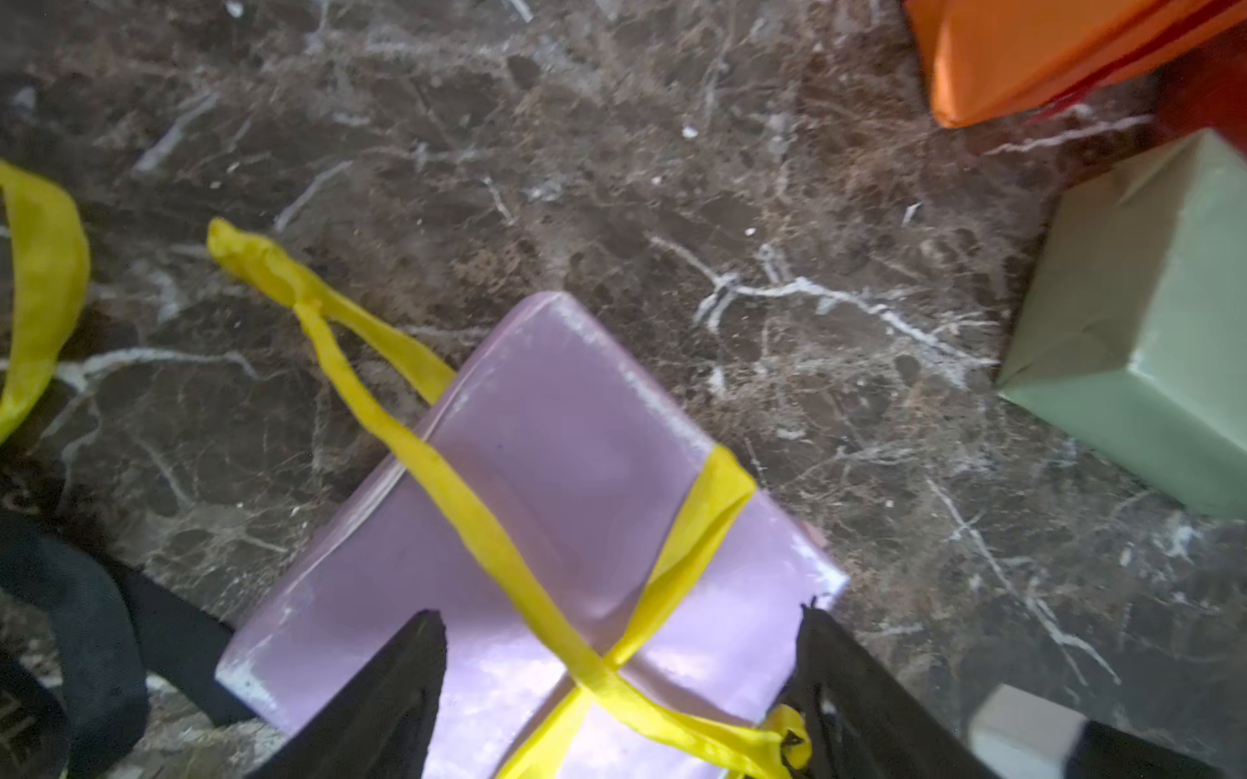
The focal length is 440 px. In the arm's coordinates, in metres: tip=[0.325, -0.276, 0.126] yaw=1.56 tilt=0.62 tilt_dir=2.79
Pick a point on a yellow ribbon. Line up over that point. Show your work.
Yellow ribbon: at (473, 513)
Going straight down, the gripper lands at: (592, 589)
Error right in the picture ≈ -0.032 m
Error up in the picture ≈ 0.023 m
Picture right, in the arm's axes = (cos(yaw), sin(yaw)) = (cos(1.56), sin(1.56)) = (0.011, 1.000)
Picture up, in the arm's axes = (-sin(yaw), cos(yaw)) = (-1.000, 0.011)
Move = error right · picture right + error up · picture up = -0.032 · (0.011, 1.000) + 0.023 · (-1.000, 0.011) = (-0.023, -0.032) m
Target = tip + move = (0.325, -0.276) + (-0.023, -0.032) = (0.302, -0.308) m
Distance to move = √((-0.023)² + (-0.032)²) = 0.039 m
Lined up already (within 0.02 m)? 0.039 ≥ 0.02, so no
